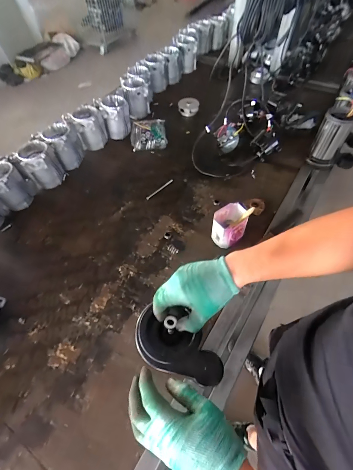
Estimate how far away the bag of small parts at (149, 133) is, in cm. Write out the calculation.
Endpoints: (130, 136), (166, 136)
Actual size ≈ 15.4 cm
Size in the image = 166 − 130 = 36 px
Focal length ≈ 250 px
Depth = focal length × actual size ÷ size in the image = 250 × 15.4 ÷ 36 = 106.9 cm
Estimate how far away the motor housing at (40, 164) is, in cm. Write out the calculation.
Endpoints: (28, 142), (54, 188)
Actual size ≈ 18.7 cm
Size in the image = √((54 − 28)² + (188 − 142)²) = 53 px
Depth = focal length × actual size ÷ size in the image = 250 × 18.7 ÷ 53 = 88.2 cm
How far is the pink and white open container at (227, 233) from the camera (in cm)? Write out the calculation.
Endpoints: (229, 203), (229, 247)
Actual size ≈ 13.0 cm
Size in the image = 247 − 203 = 44 px
Depth = focal length × actual size ÷ size in the image = 250 × 13.0 ÷ 44 = 73.9 cm
